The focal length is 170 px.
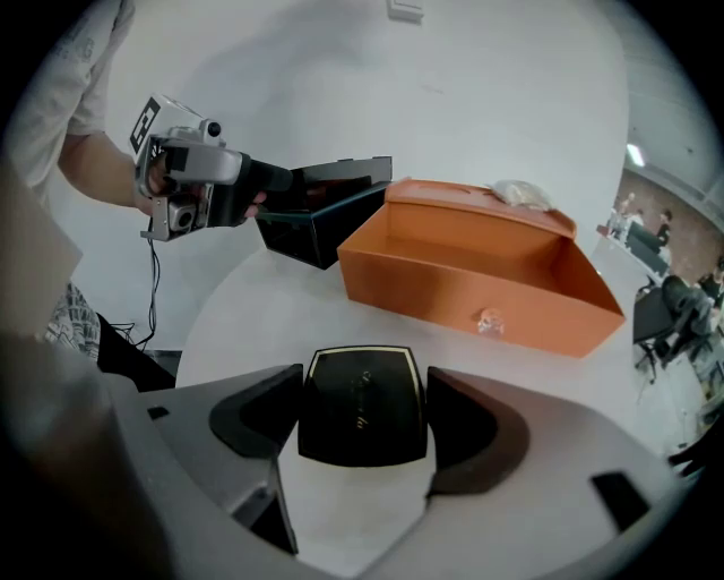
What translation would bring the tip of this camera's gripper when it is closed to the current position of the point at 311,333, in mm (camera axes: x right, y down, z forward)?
(-35, -13, 31)

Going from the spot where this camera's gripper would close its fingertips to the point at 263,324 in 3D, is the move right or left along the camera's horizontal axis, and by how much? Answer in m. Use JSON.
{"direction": "left", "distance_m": 0.087}

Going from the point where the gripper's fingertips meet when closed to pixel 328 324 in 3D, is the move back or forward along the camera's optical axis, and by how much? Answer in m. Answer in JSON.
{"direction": "forward", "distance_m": 0.037}

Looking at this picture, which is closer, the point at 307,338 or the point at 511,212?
the point at 307,338

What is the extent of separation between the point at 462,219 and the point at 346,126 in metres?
0.38

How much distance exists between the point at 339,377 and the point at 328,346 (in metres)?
0.03

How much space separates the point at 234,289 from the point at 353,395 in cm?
19.9

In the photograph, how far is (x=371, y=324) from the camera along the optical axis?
0.461 ft

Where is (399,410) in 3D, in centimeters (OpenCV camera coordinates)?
(2.3, 7.4, 8.8)

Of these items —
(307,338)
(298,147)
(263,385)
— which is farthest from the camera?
(298,147)

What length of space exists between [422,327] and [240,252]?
591mm

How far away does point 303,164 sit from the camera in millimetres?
376

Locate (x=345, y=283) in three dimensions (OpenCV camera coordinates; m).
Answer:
(-0.015, -0.002, 0.151)

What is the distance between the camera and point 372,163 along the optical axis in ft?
0.78

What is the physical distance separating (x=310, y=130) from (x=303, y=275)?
392mm

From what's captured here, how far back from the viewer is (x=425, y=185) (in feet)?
0.87

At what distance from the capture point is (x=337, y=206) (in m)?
0.19

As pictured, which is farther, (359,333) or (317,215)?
(317,215)

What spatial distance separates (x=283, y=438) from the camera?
2.71 inches

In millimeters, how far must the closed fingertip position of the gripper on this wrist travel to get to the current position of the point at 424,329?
66

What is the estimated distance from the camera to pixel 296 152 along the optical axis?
354 mm

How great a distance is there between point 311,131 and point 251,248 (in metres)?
0.38

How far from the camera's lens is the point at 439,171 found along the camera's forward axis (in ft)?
1.40

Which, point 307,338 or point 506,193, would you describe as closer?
point 307,338

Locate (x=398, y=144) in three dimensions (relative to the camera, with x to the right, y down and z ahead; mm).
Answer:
(97, -377, 374)

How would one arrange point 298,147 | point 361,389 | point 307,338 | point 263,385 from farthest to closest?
point 298,147 → point 307,338 → point 361,389 → point 263,385

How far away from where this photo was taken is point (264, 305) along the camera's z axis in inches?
6.59
